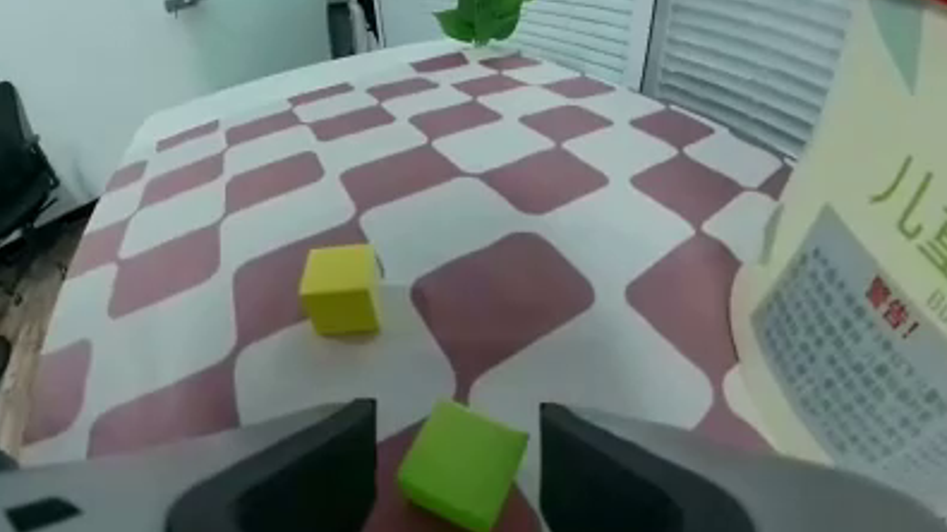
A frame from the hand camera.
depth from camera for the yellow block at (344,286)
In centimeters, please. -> roughly 15.2 cm
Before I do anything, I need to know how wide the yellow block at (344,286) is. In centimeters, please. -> roughly 3.4 cm
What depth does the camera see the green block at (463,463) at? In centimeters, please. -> roughly 9.7 cm
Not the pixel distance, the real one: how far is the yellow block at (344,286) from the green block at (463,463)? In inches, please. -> roughly 3.4 in
